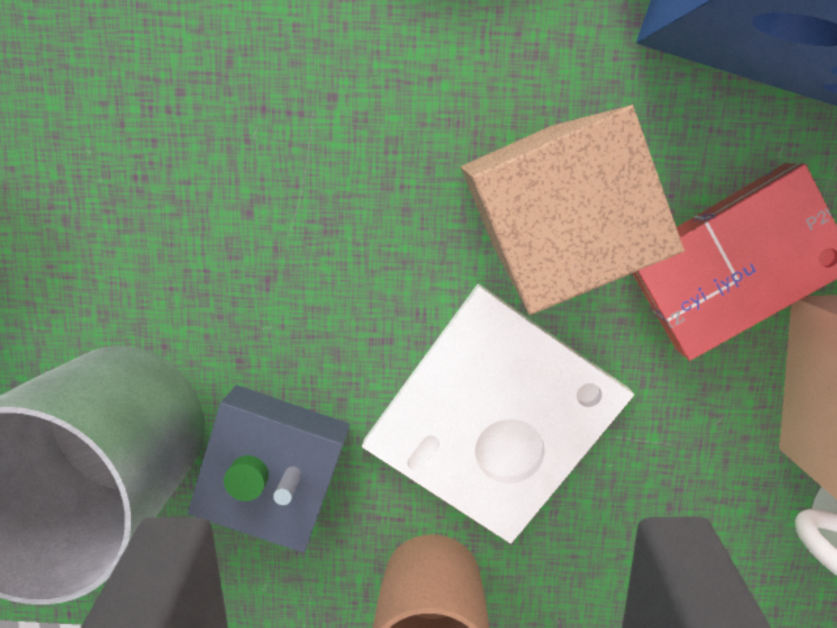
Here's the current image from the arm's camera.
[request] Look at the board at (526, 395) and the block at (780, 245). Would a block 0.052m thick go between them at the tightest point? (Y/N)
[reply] N
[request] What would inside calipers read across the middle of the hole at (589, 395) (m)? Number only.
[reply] 0.014
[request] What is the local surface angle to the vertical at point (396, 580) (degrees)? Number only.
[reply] 2
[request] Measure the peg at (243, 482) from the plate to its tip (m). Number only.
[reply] 0.011
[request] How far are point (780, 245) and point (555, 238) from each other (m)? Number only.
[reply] 0.194
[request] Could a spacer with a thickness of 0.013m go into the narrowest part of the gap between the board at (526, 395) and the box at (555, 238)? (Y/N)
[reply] Y
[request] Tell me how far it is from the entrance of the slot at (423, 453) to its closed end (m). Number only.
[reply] 0.005
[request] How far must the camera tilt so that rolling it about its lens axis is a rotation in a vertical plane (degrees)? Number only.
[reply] 76
